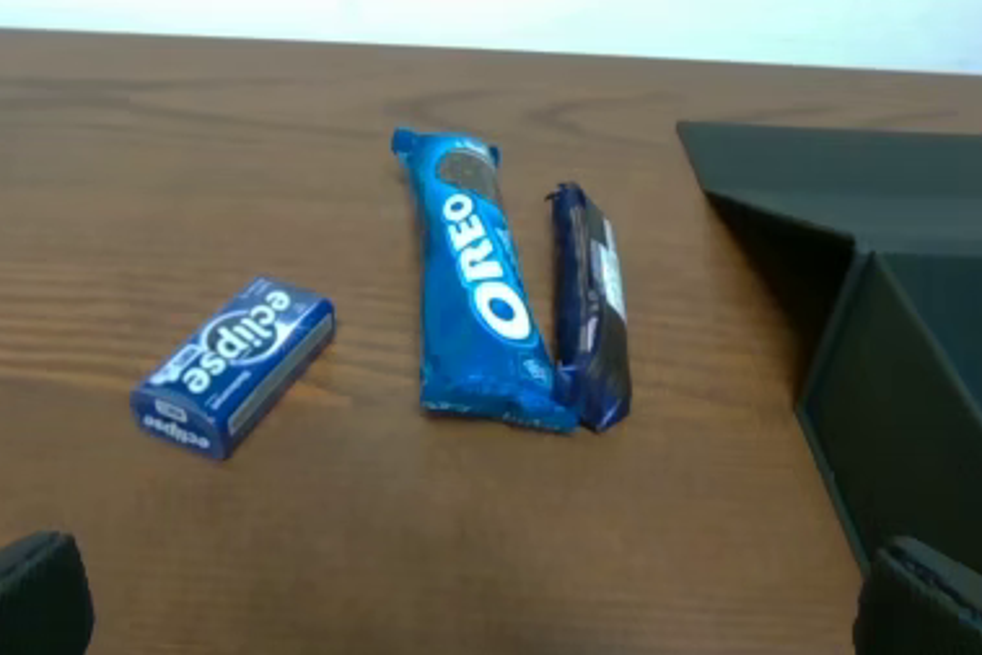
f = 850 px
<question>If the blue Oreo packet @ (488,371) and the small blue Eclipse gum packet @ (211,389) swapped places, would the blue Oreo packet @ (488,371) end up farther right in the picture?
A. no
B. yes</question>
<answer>A</answer>
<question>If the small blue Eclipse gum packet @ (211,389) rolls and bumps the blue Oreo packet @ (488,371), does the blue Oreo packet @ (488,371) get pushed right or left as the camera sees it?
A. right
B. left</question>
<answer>A</answer>
